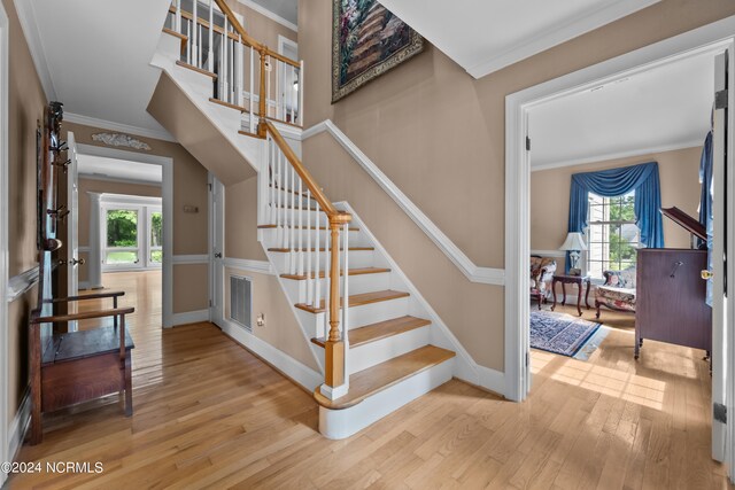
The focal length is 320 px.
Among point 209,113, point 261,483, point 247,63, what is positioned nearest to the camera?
point 261,483

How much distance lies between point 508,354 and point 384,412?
937 millimetres

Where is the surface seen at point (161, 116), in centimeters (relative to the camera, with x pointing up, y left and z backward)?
(135, 217, -334)

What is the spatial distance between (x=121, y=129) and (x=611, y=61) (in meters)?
4.74

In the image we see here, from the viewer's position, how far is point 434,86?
2.68 meters

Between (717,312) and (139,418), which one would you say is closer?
(717,312)

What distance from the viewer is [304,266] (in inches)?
107

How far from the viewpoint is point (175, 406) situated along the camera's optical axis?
2.12 metres

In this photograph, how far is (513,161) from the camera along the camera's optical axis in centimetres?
215

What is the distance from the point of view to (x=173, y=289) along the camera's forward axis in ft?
13.3

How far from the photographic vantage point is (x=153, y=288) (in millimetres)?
6852

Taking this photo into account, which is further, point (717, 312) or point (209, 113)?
point (209, 113)

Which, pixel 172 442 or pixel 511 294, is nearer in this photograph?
pixel 172 442

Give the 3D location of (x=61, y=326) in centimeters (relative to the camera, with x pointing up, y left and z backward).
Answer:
(-77, 289, -300)

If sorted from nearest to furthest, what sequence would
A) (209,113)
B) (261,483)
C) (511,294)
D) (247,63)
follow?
1. (261,483)
2. (511,294)
3. (209,113)
4. (247,63)

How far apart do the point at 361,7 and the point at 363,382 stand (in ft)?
11.8

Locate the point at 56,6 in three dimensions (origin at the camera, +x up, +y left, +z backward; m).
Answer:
(1.38, 1.80, -1.84)

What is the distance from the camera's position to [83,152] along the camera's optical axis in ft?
11.7

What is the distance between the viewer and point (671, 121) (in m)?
3.81

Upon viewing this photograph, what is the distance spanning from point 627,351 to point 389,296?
96.4 inches

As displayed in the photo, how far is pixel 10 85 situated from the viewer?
1.64m

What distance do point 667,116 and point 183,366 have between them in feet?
18.9

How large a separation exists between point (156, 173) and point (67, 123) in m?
4.35
